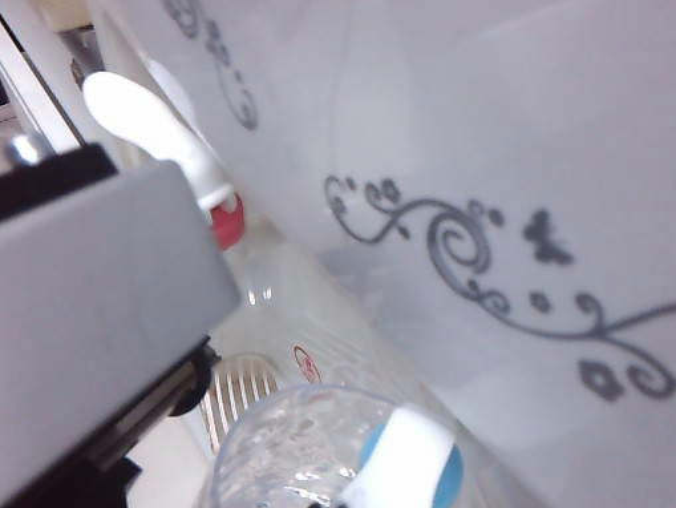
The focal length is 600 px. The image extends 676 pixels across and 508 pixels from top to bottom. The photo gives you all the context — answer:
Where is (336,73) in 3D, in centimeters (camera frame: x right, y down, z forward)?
(0.0, -2.8, 9.7)

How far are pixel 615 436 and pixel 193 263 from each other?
6.1 cm

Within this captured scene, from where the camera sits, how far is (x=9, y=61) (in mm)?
632

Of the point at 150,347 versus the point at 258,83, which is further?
the point at 258,83

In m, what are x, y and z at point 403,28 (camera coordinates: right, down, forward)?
(0.009, -0.029, 0.080)

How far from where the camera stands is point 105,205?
7.0cm

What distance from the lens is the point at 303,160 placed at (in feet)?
0.388

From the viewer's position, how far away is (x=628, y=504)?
8.3 cm

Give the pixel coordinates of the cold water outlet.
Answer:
(405, 482)

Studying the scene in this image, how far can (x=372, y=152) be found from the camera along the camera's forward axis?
9.8 centimetres

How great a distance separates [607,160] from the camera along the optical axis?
0.205 ft

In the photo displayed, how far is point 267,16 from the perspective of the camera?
0.353 feet

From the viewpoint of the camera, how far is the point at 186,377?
0.166 metres

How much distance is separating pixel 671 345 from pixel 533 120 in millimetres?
30

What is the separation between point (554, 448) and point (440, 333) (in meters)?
0.026

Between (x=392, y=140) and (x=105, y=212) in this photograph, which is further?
(x=392, y=140)

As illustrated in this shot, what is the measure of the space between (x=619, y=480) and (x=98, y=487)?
0.096 metres

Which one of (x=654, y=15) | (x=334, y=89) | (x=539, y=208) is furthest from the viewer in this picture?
(x=334, y=89)
